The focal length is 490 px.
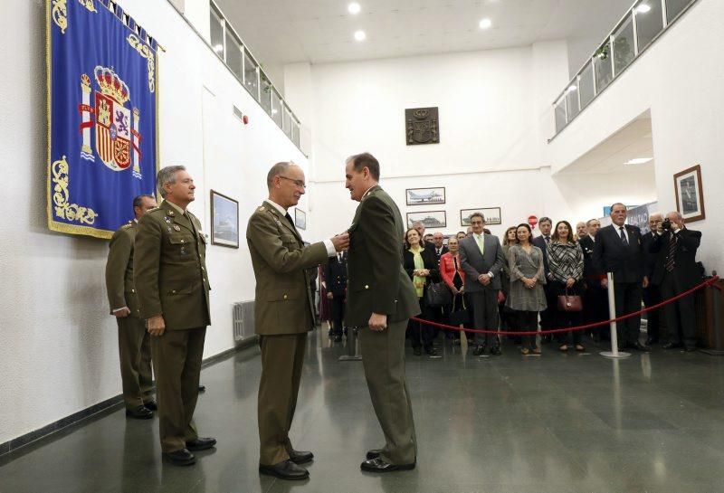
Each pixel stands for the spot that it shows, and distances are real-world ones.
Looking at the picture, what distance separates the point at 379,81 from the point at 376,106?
68 cm

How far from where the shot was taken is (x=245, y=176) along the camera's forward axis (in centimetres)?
773

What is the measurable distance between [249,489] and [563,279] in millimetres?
4961

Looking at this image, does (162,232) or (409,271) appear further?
(409,271)

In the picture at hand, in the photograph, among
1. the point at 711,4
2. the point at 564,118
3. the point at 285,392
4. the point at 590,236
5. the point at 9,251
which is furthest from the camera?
the point at 564,118

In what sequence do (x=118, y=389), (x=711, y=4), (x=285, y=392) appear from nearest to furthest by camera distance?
(x=285, y=392)
(x=118, y=389)
(x=711, y=4)

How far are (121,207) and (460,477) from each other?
3.30 meters

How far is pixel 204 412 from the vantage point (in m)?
3.69

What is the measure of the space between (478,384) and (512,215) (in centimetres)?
892

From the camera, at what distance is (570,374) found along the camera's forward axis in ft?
15.1

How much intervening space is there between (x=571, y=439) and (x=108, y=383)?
11.2ft

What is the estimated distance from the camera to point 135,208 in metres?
3.96

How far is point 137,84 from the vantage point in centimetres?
441

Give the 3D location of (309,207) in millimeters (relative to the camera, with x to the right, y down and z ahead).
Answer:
(-1359, -1016, 12742)

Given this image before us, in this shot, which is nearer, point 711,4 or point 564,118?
point 711,4

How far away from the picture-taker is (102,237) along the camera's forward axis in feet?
12.3

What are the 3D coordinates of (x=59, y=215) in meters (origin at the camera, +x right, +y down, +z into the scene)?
(-2.03, -0.21, 3.28)

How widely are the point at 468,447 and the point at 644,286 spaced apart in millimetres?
4655

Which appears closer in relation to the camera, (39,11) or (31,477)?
(31,477)

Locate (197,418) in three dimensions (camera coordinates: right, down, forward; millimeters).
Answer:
(-1193, 1249, 3545)

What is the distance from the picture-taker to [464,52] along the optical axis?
1298 cm

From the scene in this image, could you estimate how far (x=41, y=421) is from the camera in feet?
10.4

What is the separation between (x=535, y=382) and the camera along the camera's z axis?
4328mm
